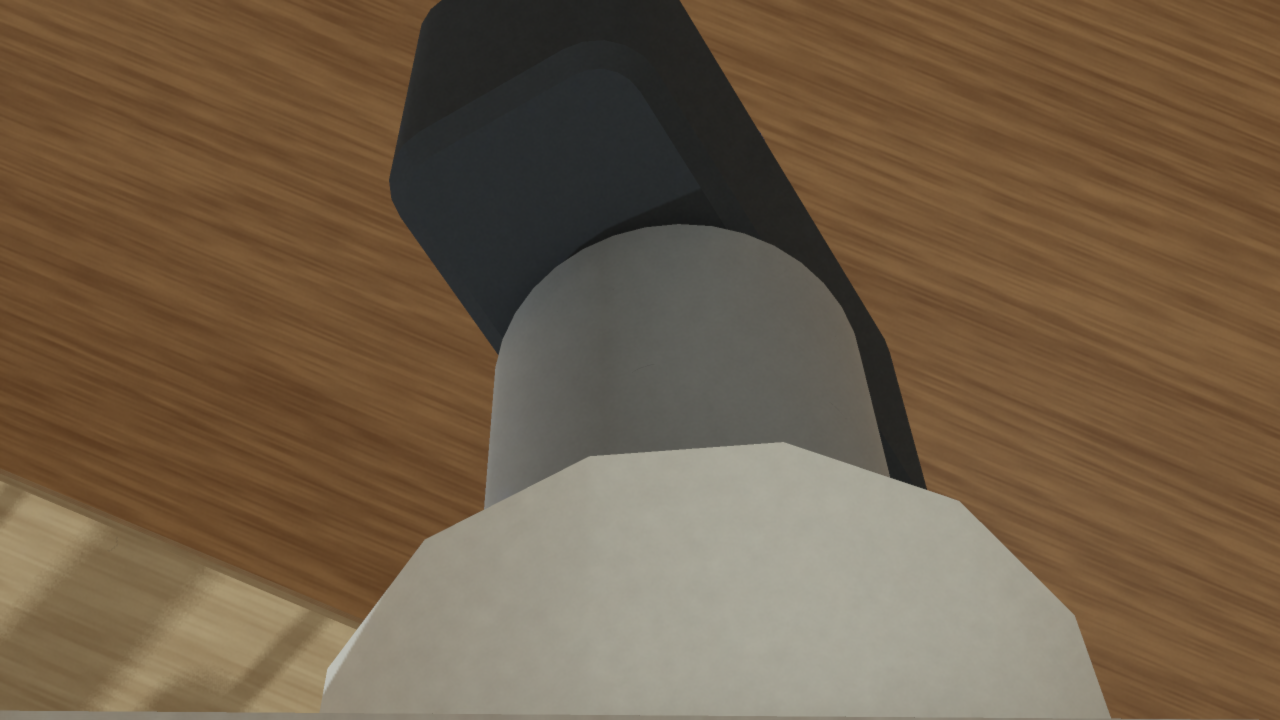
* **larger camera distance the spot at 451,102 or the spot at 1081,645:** the spot at 451,102
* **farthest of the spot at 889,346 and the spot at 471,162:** the spot at 889,346
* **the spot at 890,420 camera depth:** 289 mm
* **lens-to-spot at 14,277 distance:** 1350 mm
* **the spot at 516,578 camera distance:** 171 mm
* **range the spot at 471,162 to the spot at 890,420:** 73 mm
